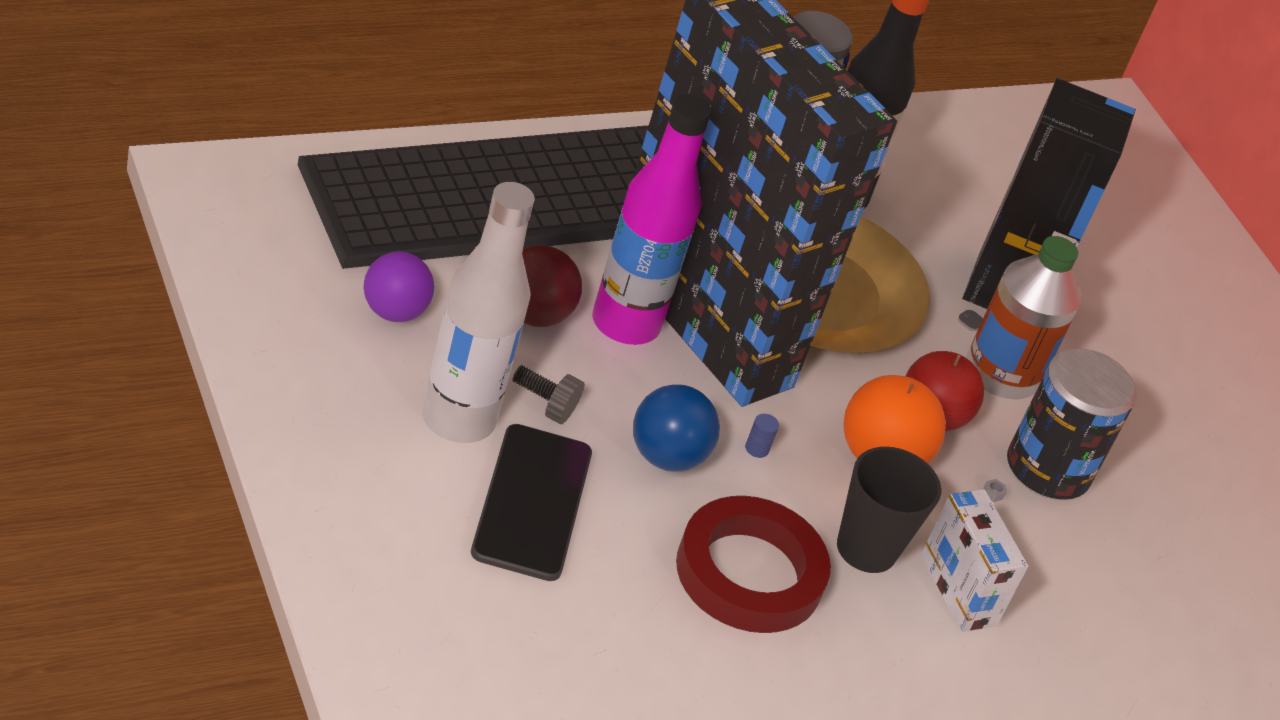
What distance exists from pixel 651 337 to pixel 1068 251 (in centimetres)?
35.0

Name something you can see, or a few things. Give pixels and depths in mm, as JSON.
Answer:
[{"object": "can", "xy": [1071, 424], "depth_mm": 1851}, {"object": "bottle", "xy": [1027, 320], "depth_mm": 1927}]

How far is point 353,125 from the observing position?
3364 millimetres

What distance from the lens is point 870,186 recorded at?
1.78 metres

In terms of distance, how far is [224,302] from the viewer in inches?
73.18

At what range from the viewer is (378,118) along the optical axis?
3.39 m

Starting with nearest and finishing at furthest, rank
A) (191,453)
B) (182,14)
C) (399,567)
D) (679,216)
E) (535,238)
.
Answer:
(399,567)
(679,216)
(535,238)
(191,453)
(182,14)

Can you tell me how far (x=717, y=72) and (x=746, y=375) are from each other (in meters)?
0.25

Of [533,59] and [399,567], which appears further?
[533,59]

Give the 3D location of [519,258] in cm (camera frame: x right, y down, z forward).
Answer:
(-8.8, -7.4, 170.5)

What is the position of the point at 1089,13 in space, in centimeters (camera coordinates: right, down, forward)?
(77.4, -59.7, 401.4)

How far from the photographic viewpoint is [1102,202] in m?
2.22

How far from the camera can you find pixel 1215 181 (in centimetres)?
227.0

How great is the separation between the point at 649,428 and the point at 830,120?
27.7 cm

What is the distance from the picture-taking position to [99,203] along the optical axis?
3132mm

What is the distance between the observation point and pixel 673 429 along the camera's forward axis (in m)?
1.79

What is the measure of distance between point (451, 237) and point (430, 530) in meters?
0.31
